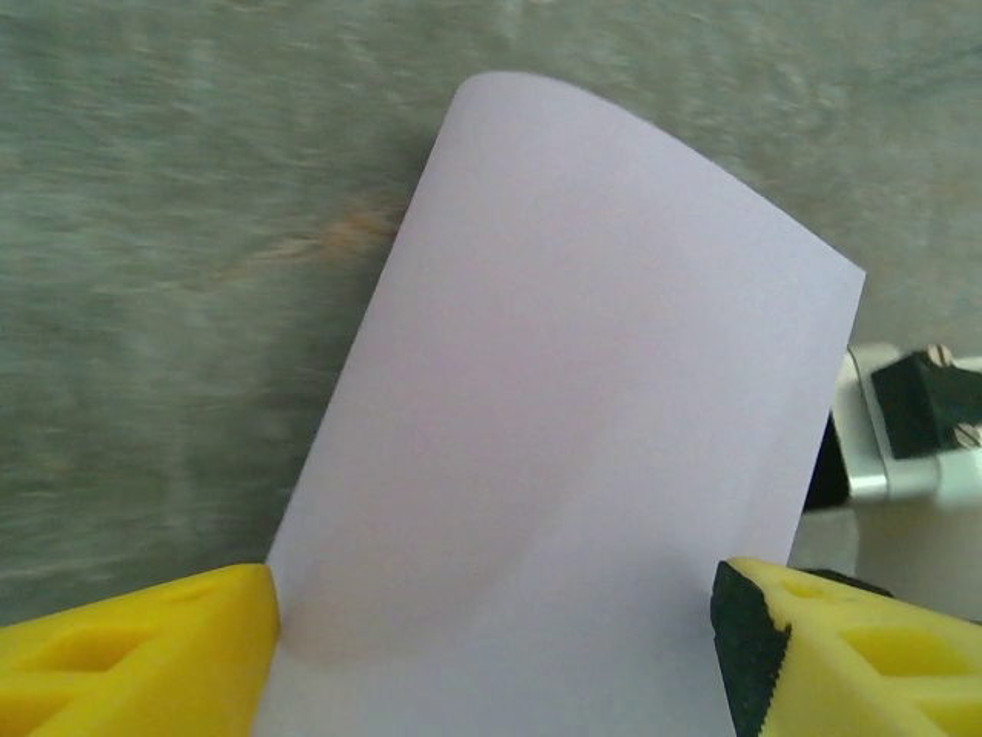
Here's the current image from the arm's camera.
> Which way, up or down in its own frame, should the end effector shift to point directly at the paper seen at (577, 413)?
up
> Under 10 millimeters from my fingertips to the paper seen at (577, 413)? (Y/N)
N
